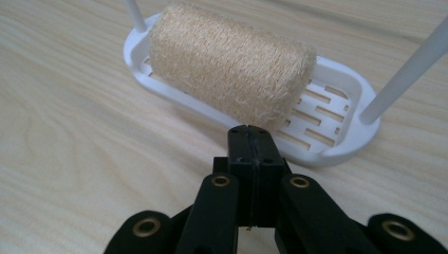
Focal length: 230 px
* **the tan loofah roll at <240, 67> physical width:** 4.2 cm
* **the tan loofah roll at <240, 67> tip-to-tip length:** 7.8 cm
